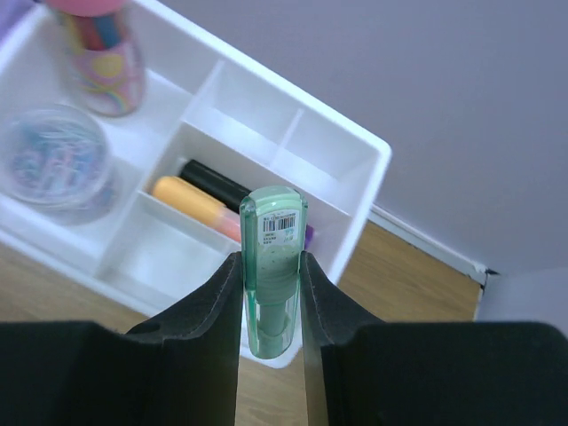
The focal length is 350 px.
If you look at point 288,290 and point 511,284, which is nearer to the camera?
point 288,290

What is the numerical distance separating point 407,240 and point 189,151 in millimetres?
416

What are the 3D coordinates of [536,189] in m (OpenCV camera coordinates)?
(0.282, -0.029, 0.388)

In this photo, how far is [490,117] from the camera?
331 millimetres

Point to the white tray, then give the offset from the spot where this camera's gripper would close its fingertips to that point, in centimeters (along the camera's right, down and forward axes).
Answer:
(355, 146), offset (5.6, -6.9, 10.4)

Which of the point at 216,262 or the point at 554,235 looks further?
the point at 554,235

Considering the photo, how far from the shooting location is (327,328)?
0.071 metres

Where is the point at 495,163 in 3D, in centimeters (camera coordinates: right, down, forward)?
(23.0, -5.6, 38.0)

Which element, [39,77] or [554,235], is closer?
[39,77]

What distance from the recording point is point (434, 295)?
1.770ft

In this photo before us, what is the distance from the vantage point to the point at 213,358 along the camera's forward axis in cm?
8.0

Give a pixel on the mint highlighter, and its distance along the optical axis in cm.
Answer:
(273, 231), 12.7 cm

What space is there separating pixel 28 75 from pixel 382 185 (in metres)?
0.422

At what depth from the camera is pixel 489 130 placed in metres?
0.345

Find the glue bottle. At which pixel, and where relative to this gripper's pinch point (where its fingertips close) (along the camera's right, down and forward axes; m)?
[96, 62], offset (-0.105, -0.109, 0.052)

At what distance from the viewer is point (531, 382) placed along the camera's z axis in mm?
30

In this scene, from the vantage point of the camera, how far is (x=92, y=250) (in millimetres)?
226

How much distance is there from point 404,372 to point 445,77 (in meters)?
0.343

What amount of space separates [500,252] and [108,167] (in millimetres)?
554

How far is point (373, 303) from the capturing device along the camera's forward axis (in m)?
0.504

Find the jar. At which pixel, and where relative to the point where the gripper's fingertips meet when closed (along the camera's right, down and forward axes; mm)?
[56,163], offset (-128, -49, 52)
